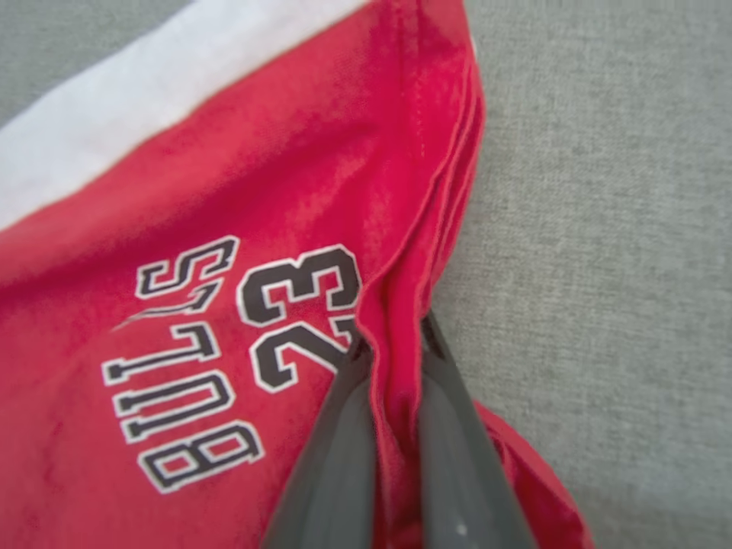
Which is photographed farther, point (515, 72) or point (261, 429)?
point (515, 72)

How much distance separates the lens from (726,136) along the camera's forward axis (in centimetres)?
9.3

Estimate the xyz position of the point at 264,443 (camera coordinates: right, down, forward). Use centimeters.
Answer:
(-2.3, 3.8, 8.6)

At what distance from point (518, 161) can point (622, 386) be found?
0.061 m

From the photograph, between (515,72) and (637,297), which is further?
(515,72)

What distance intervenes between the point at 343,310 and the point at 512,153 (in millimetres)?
62

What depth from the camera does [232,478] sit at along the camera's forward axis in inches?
3.34

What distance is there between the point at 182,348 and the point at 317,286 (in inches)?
1.40

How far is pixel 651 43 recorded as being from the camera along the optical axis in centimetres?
10.4

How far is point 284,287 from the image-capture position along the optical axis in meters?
0.092

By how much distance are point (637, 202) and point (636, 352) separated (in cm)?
3.8

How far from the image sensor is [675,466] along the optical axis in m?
0.077

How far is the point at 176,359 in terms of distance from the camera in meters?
0.092

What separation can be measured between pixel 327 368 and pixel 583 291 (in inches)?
2.51

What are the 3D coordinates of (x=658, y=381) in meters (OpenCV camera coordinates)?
(0.066, 0.024, 0.081)

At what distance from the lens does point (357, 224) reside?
0.311ft

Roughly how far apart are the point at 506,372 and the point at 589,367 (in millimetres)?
19

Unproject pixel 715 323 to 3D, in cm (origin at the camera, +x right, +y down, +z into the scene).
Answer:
(8.1, 1.2, 8.2)

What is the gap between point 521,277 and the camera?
0.091m

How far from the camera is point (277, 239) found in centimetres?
9.6
